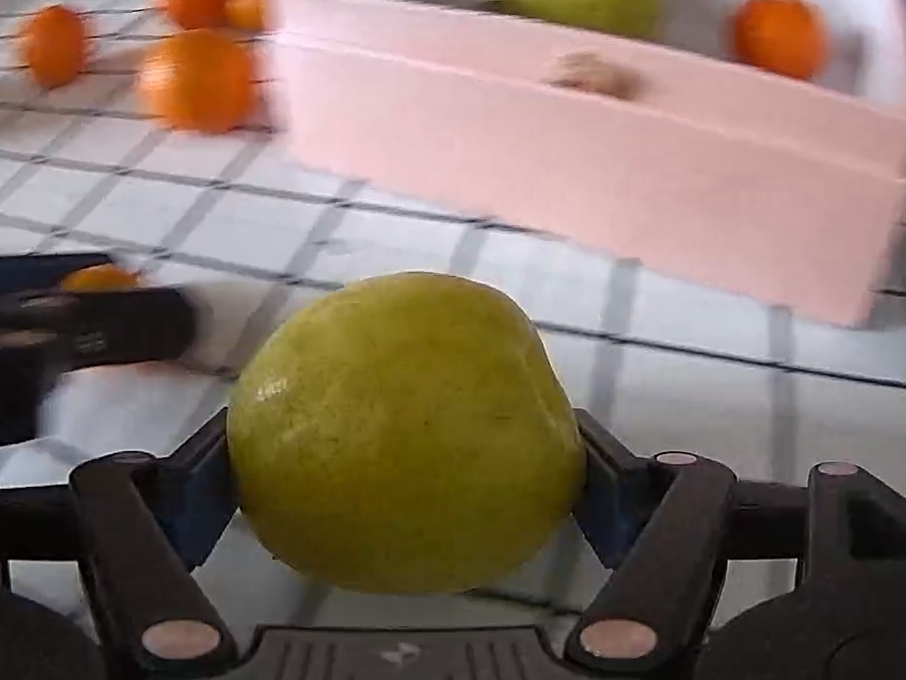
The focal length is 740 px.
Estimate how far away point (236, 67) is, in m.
0.276
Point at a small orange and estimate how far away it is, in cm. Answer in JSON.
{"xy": [195, 80], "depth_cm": 26.8}
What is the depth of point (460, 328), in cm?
11.2
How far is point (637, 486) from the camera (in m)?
0.098
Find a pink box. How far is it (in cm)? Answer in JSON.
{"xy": [742, 179], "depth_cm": 17.9}
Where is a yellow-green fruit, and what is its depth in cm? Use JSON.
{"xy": [400, 430], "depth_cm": 10.3}
